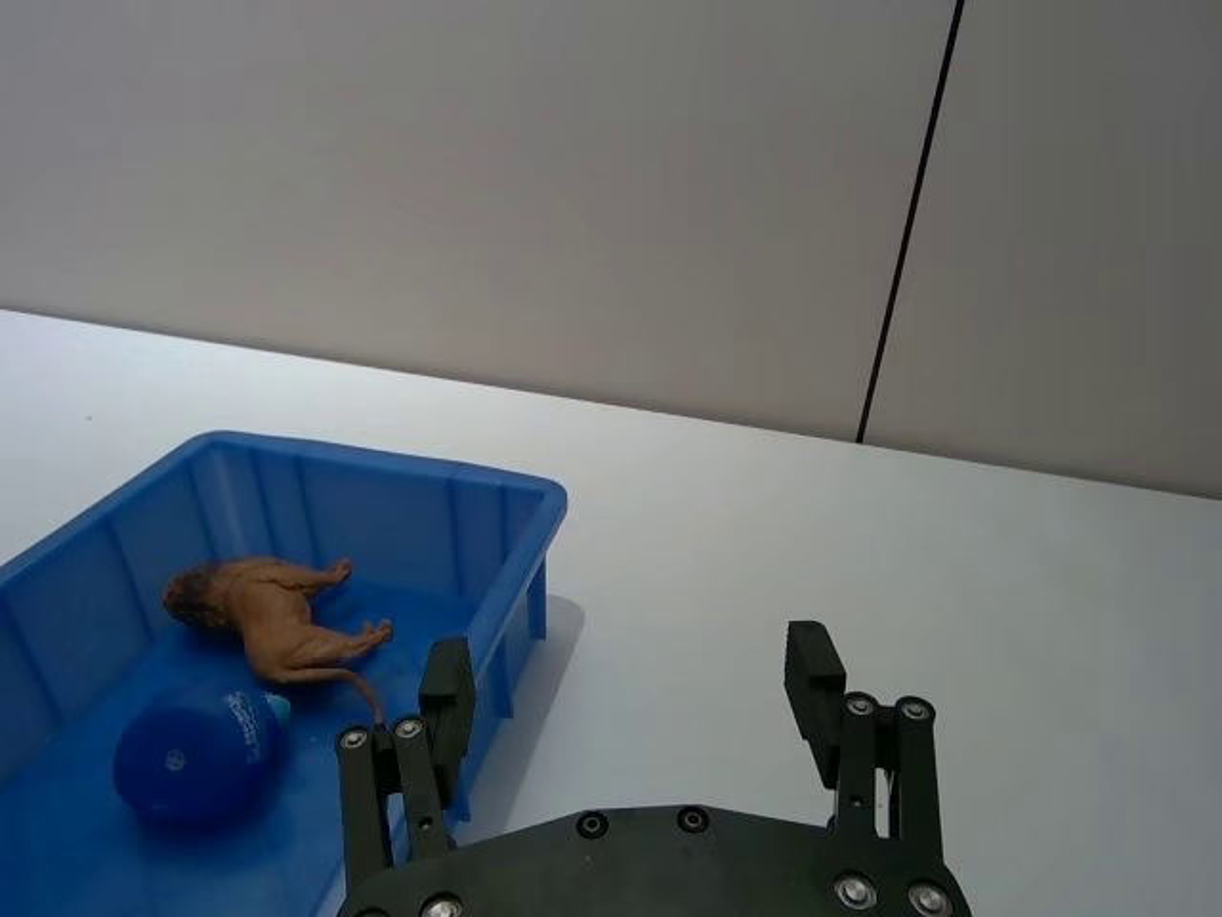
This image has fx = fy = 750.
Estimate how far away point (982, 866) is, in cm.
25.9
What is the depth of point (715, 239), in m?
0.48
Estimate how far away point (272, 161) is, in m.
0.53
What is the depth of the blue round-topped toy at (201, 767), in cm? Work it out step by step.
Actual size ≈ 4.4 cm
Edges: (201, 690), (201, 824)
Size in pixels = 824 - 690 = 134 px
Distance = focal length × actual size / size in pixels = 750 × 4.4 / 134 = 24.6 cm
